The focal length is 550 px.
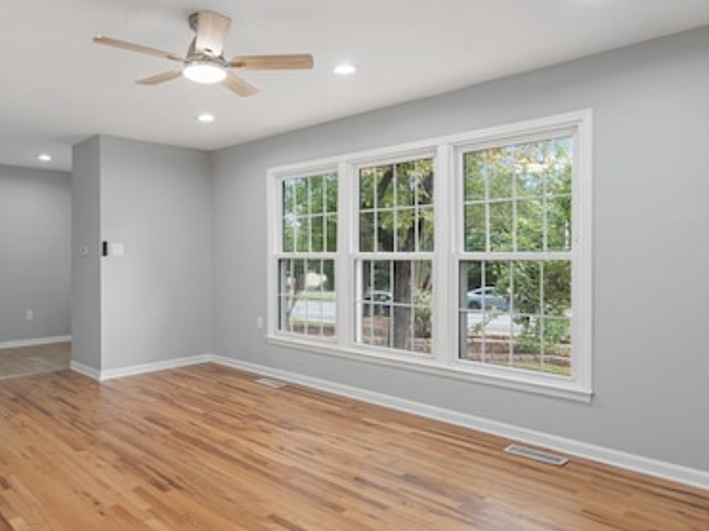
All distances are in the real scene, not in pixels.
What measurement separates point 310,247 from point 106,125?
7.62 feet

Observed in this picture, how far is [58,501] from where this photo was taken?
2713 mm

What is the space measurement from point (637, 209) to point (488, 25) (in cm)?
142

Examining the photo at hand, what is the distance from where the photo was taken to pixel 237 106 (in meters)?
4.43

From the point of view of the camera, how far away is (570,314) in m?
3.85

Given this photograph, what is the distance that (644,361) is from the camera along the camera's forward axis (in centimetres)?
351

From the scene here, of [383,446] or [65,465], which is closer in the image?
[65,465]

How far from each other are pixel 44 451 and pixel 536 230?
11.9ft

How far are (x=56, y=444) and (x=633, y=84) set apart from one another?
4334 millimetres

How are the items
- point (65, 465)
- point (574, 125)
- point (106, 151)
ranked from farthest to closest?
point (106, 151) → point (574, 125) → point (65, 465)

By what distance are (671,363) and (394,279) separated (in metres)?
2.08

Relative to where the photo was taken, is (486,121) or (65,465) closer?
(65,465)

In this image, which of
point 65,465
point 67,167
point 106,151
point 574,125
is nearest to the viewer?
point 65,465

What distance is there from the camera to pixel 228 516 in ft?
8.79

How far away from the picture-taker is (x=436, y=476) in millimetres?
3305

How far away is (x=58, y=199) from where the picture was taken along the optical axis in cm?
748

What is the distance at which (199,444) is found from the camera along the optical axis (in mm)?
3648

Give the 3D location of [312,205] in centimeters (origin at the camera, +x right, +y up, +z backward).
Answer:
(-46, 62, -552)

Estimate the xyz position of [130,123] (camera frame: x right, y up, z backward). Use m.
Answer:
(-2.13, 1.35, -4.87)

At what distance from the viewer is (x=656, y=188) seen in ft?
11.3

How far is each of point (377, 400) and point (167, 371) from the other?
2439 millimetres

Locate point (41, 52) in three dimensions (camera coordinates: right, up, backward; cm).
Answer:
(-192, 131, -306)

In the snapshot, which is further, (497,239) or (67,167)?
(67,167)
